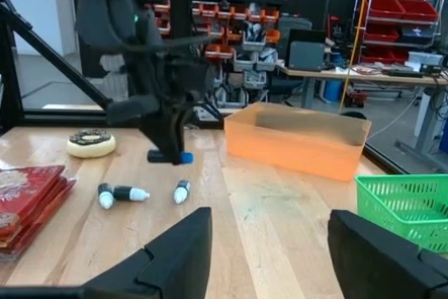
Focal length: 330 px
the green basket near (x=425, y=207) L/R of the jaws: Right
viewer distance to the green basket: 47 centimetres
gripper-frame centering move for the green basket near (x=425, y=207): Right 26 centimetres / down 17 centimetres
